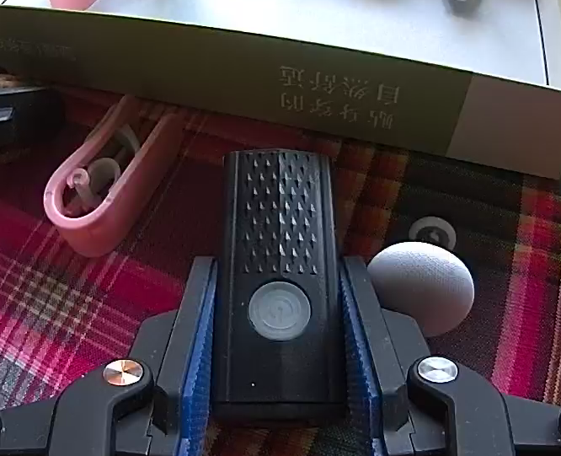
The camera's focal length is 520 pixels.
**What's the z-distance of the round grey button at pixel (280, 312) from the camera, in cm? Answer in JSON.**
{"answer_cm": 10.7}

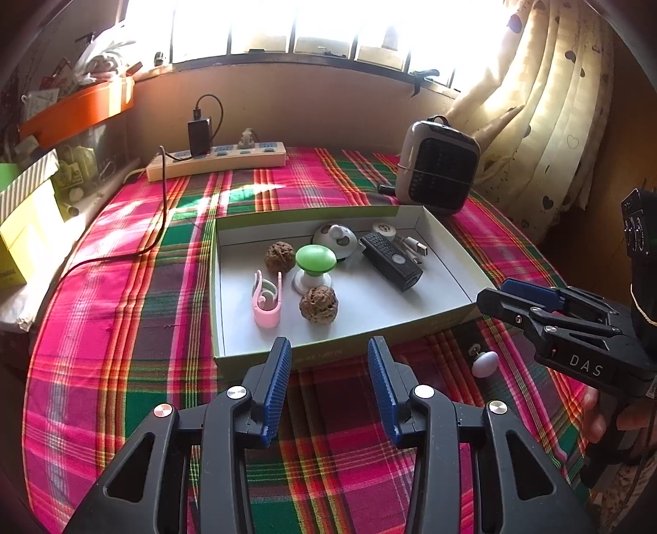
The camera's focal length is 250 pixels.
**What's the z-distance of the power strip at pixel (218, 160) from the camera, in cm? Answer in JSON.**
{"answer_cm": 36.1}

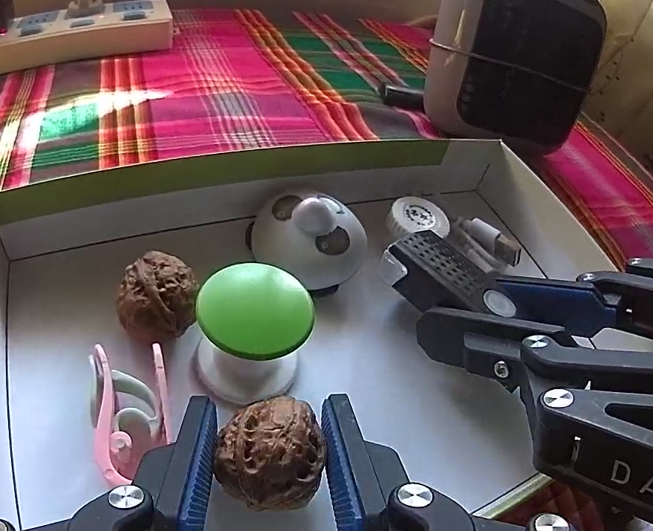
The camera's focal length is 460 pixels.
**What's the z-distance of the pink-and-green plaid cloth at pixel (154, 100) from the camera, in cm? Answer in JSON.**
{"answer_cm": 25.2}

